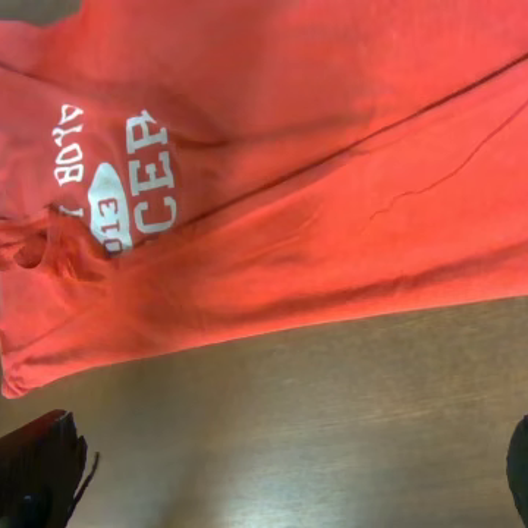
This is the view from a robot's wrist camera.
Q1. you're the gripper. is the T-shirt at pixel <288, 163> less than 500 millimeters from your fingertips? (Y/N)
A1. Y

